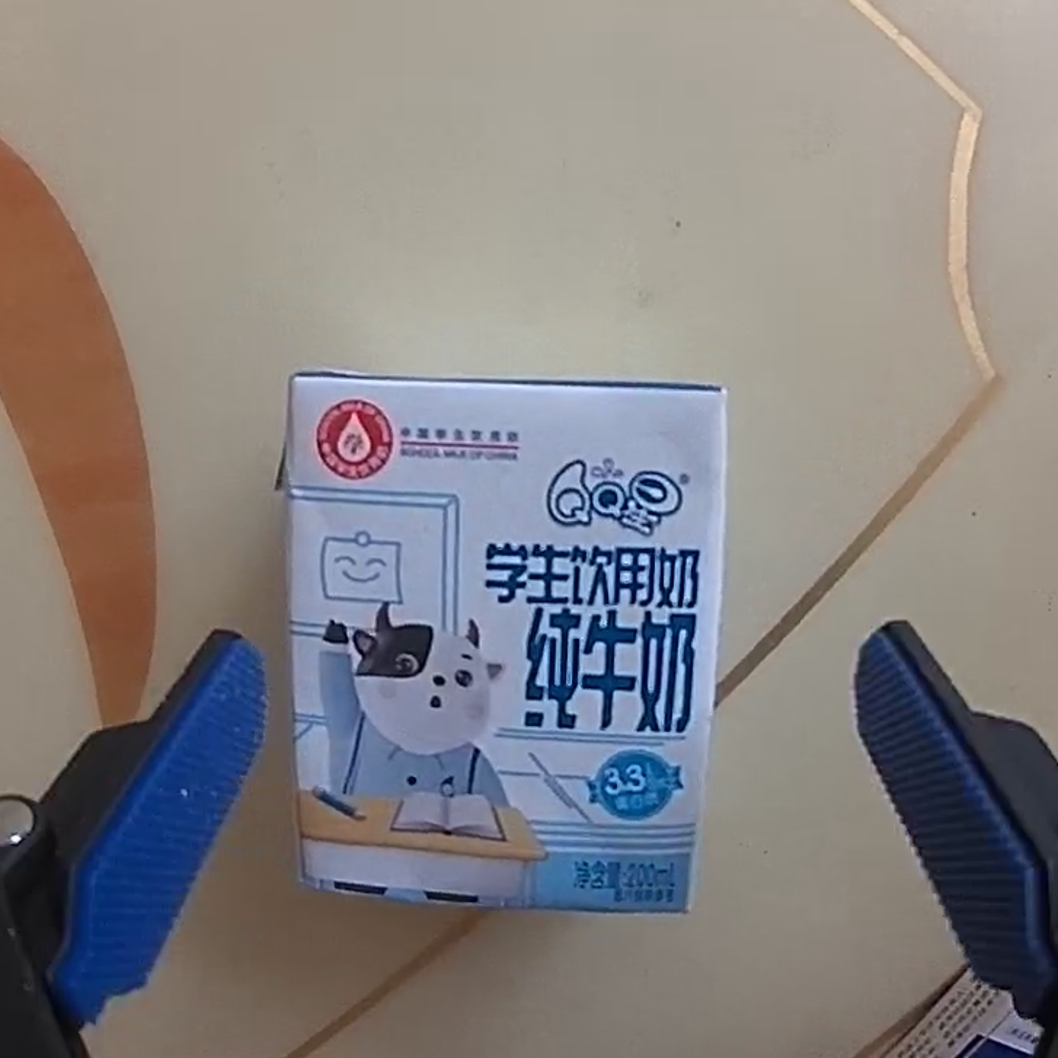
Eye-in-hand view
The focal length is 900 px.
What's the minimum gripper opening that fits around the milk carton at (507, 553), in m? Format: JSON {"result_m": 0.063}
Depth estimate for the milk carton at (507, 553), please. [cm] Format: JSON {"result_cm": 12.5}
